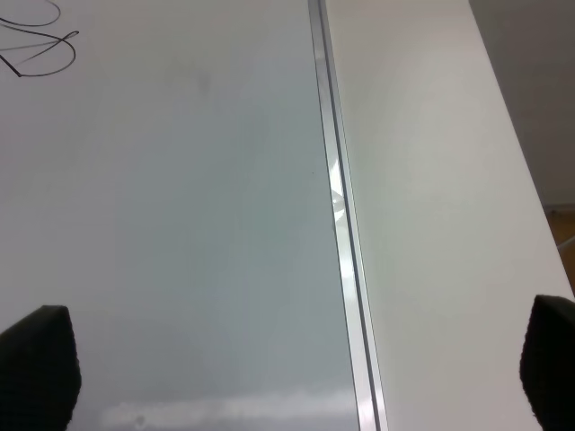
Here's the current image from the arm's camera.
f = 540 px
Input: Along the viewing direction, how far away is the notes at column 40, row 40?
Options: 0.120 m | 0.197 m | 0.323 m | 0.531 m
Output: 0.531 m
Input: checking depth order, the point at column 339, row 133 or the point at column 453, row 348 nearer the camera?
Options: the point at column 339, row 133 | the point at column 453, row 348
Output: the point at column 453, row 348
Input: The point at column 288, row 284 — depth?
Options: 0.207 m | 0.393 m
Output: 0.393 m
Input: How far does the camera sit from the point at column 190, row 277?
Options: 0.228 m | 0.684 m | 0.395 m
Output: 0.395 m
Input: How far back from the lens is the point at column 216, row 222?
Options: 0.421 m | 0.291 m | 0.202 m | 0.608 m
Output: 0.421 m
